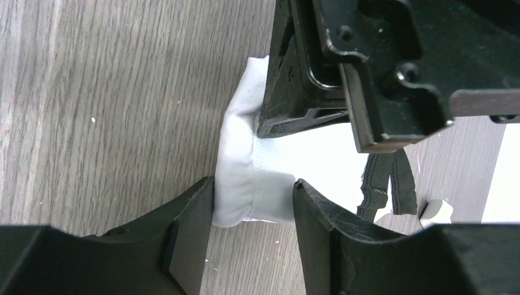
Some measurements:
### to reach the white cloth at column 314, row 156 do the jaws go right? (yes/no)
yes

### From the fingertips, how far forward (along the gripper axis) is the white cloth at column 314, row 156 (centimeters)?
2.3 centimeters

